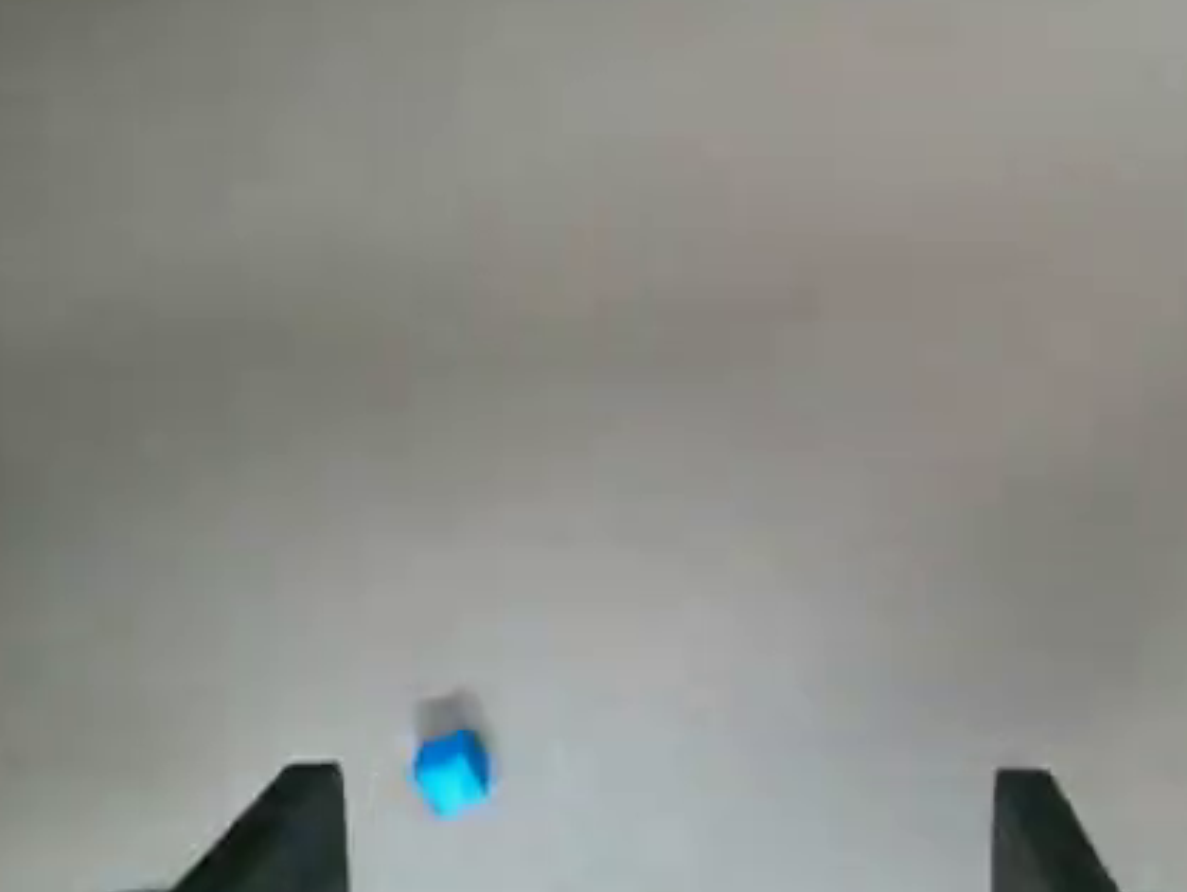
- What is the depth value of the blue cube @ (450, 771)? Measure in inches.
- 15.2 in
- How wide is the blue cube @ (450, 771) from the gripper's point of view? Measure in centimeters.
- 2.6 cm
